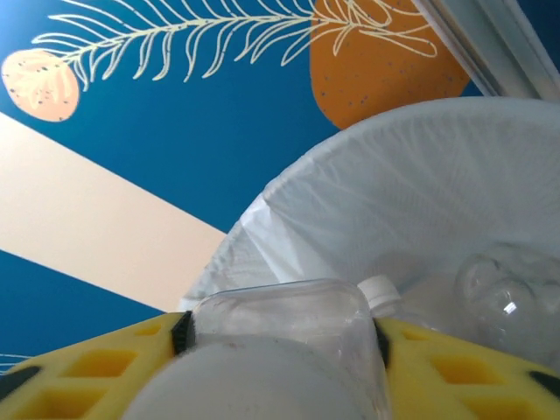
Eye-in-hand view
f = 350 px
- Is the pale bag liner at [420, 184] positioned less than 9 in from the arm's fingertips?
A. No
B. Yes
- B
